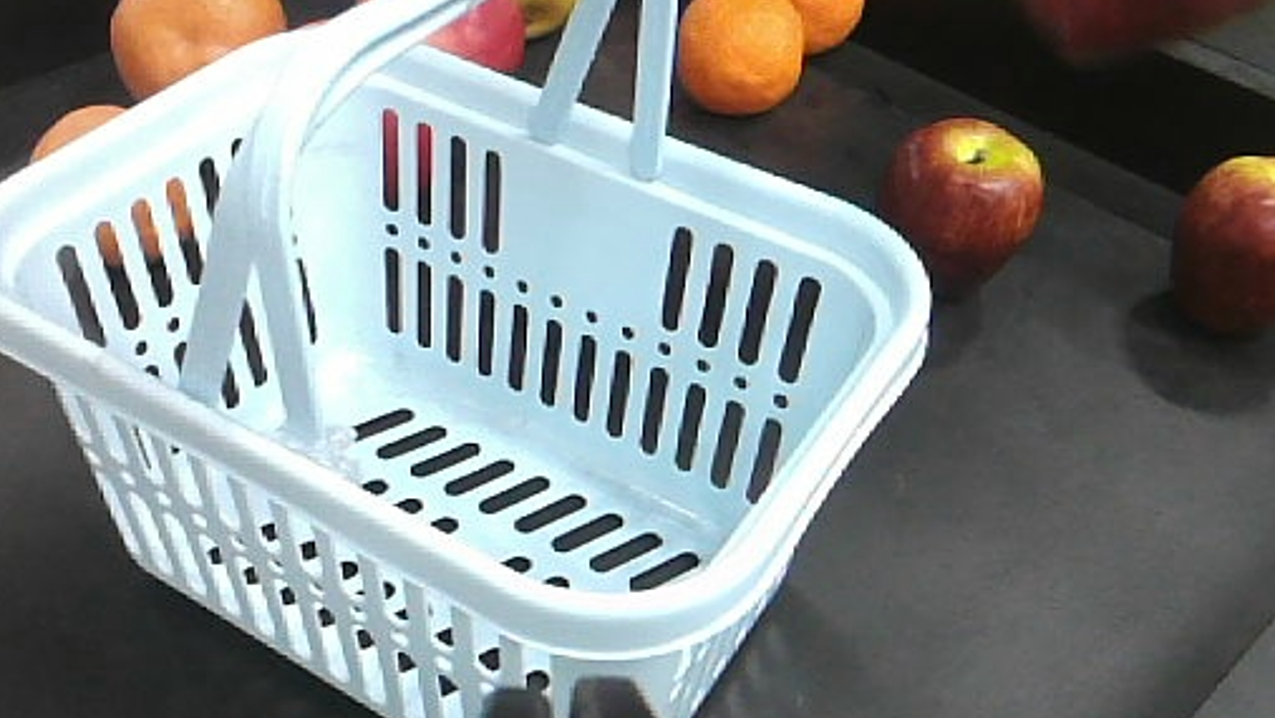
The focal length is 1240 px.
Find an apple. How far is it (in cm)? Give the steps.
Position in the image: (1263, 233)
Edge pixels: (1264, 157), (1264, 326)
Apparent size = 326 - 157 = 169 px
Actual size ~ 7.7 cm
Distance from the camera = focal length * actual size / apparent size = 1240 * 7.7 / 169 = 56.5 cm
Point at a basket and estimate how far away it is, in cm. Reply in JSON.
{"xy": [480, 389], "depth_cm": 54.3}
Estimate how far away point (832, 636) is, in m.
0.47
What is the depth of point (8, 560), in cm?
48.6
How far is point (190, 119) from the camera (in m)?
0.44
